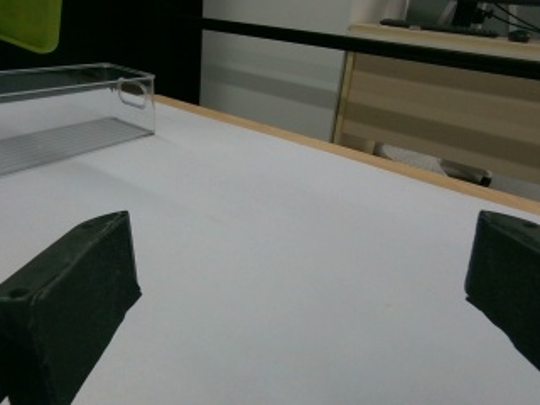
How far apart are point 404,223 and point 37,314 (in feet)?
1.023

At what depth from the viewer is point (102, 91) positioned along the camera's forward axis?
392mm

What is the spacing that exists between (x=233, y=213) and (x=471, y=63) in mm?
919

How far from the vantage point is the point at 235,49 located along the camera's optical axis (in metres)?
1.671

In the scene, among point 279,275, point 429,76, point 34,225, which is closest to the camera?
point 279,275

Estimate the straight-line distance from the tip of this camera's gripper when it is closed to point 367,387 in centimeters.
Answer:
11.6

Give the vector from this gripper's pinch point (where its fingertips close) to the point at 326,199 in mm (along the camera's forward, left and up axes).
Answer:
(241, -46, 9)

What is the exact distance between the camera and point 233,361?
0.616ft

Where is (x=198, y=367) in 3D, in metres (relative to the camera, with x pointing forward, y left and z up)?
(0.183, 0.036, -0.083)

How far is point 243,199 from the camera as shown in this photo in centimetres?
33.9

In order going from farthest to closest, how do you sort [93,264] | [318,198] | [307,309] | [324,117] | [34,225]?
[324,117], [318,198], [34,225], [307,309], [93,264]

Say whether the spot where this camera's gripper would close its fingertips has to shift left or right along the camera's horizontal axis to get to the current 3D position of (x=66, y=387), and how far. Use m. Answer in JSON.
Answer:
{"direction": "left", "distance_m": 0.045}

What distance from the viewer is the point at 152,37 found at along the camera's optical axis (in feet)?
4.416

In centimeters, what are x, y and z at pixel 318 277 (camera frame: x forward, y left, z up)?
(25.2, -3.3, -5.2)

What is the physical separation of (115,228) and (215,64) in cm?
182.9

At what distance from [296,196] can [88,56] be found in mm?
1107

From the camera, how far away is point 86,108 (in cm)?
38.5

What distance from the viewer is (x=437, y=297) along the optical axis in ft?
0.803

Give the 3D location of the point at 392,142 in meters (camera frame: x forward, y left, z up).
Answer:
(1.486, -0.496, 0.243)

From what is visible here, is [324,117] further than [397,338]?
Yes

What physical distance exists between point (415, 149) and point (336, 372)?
1398 mm

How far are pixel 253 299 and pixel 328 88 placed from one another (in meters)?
1.404

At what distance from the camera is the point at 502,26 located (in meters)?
1.725

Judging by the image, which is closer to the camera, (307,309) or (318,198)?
(307,309)

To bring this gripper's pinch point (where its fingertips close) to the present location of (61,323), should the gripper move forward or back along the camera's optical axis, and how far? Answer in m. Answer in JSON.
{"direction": "back", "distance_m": 0.048}

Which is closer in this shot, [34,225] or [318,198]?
[34,225]

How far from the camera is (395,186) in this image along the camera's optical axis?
0.395 m
